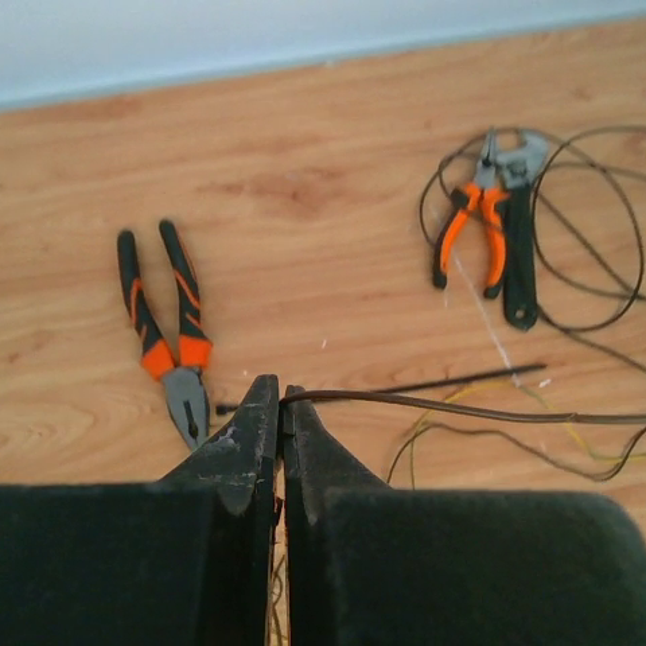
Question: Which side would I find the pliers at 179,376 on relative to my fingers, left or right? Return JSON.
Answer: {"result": "left"}

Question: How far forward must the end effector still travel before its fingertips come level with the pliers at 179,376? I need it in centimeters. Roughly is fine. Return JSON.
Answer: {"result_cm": 14}

